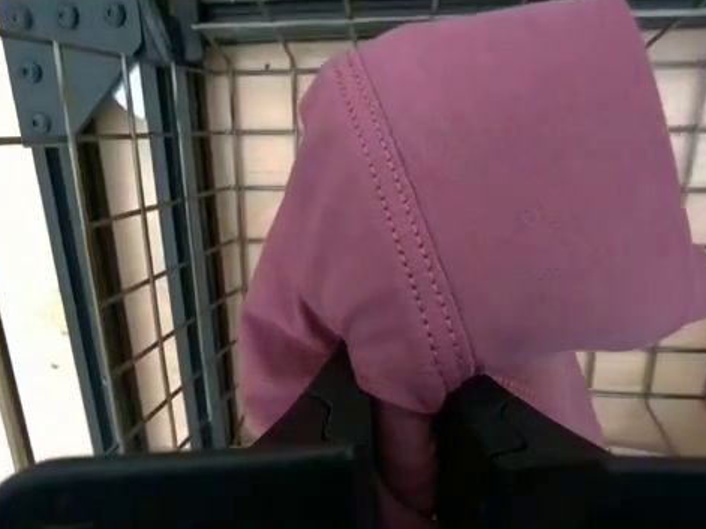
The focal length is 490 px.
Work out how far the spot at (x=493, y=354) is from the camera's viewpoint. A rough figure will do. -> approx. 8 cm
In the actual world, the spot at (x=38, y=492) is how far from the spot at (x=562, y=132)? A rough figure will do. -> approx. 9 cm
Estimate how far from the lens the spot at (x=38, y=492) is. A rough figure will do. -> approx. 4 cm
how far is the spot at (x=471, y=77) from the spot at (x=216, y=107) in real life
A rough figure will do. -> approx. 16 cm
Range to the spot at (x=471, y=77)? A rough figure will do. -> approx. 8 cm
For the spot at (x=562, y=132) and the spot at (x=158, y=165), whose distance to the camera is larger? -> the spot at (x=158, y=165)
